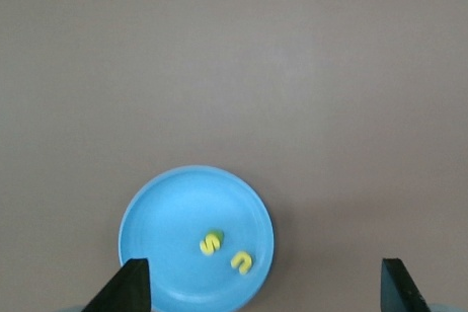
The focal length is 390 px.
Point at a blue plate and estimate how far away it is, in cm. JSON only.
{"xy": [188, 202], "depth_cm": 52.5}
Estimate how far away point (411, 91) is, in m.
0.550
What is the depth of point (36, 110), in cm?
52.1
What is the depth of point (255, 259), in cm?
52.4
